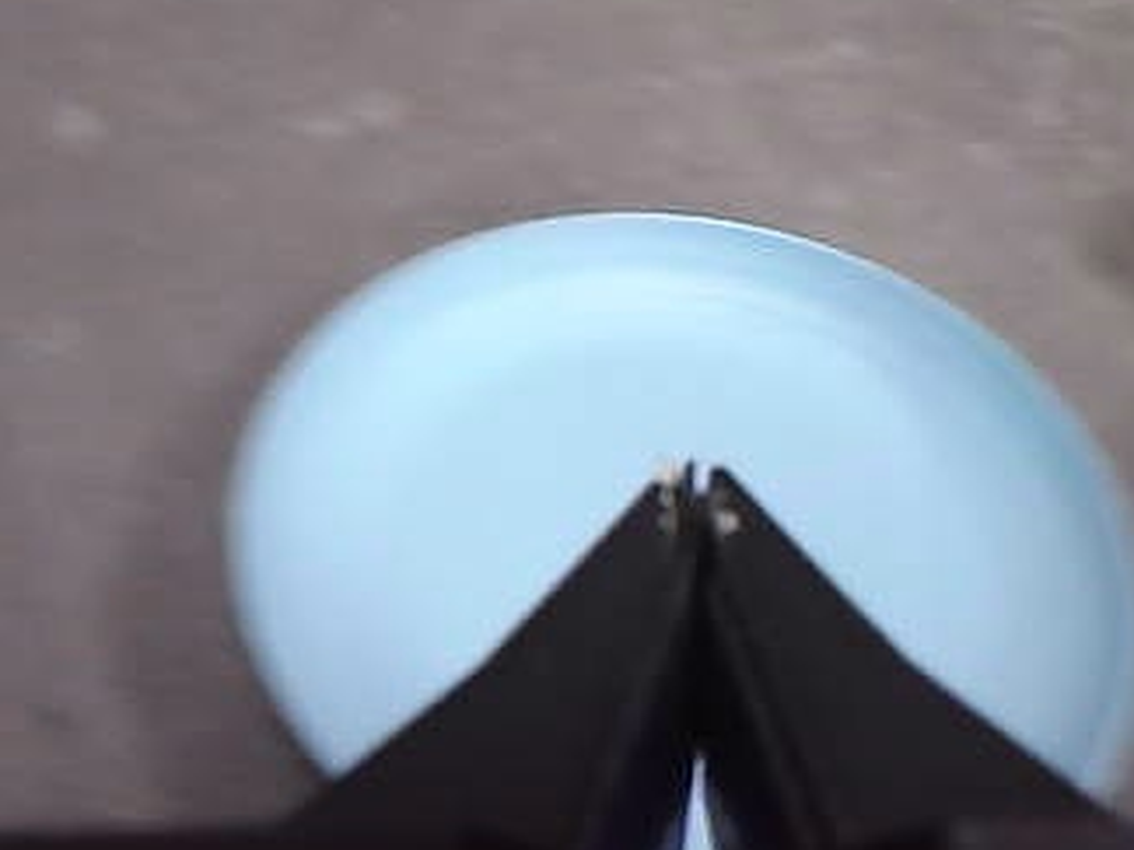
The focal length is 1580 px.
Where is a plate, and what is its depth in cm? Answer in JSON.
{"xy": [439, 452], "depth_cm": 38.7}
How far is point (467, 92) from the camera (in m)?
0.51
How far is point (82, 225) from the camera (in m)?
0.44
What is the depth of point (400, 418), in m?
0.39
